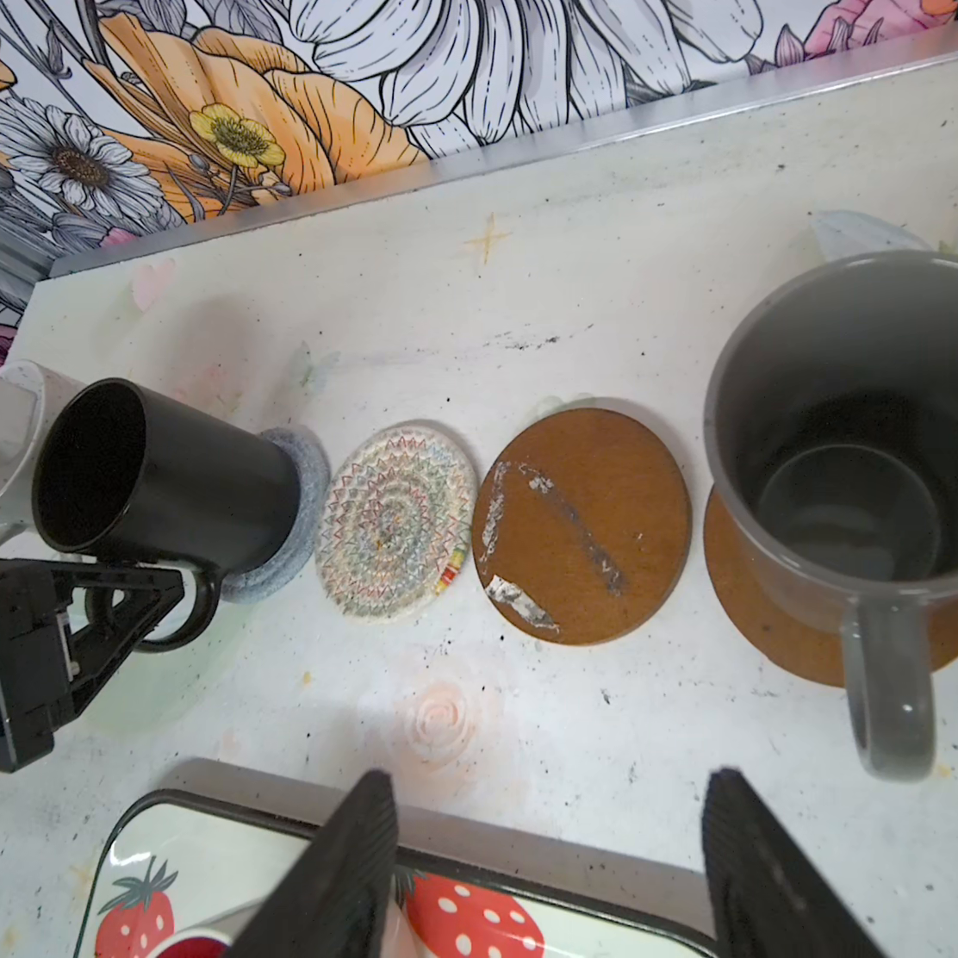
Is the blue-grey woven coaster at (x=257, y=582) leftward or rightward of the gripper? The answer is left.
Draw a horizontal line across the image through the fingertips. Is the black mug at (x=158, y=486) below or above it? In the image, the black mug at (x=158, y=486) is above the fingertips.
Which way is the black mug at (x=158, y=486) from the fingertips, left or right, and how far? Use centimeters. From here, 18.1 centimeters to the left.
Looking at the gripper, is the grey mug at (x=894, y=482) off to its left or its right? Easy: right.
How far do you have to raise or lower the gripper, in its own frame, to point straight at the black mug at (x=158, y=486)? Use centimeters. For the arm to point straight at the black mug at (x=158, y=486), its up/down shift in the tool frame is 4.2 centimeters down.
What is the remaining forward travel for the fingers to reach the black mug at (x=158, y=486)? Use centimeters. The black mug at (x=158, y=486): 18.3 centimeters.
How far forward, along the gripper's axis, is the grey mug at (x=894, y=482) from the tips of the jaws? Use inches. Roughly 5.4 inches.
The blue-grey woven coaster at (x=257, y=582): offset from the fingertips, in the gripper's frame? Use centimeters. You'd move 17.2 centimeters to the left, 12.6 centimeters down and 22.4 centimeters forward.
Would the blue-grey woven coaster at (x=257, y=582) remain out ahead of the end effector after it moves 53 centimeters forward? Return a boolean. False
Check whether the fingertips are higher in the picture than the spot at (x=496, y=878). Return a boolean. True.
